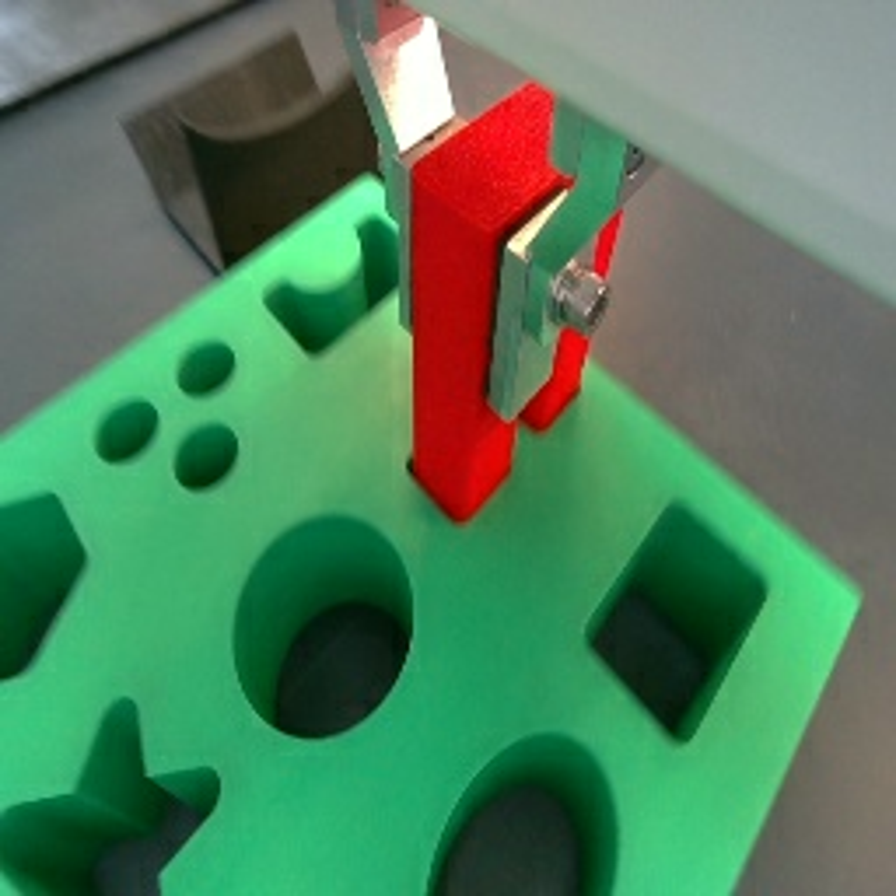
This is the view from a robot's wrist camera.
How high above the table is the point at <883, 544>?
0.0 cm
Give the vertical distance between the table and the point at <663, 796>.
5.0 cm
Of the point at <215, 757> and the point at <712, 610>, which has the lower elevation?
the point at <712, 610>
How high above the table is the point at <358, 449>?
5.0 cm
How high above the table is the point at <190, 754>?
4.9 cm
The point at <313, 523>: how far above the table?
4.8 cm
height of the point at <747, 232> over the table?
0.0 cm
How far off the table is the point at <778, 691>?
4.9 cm
